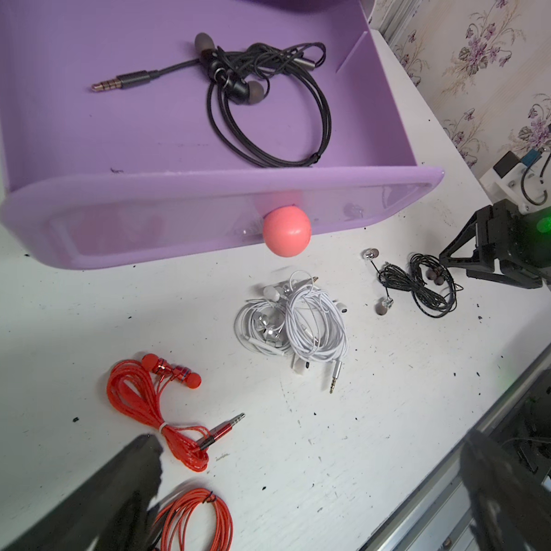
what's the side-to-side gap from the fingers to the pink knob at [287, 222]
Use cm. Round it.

left: 1

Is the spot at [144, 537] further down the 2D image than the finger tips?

yes

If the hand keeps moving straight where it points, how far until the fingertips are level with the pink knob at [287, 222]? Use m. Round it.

0.08

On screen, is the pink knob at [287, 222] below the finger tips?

no

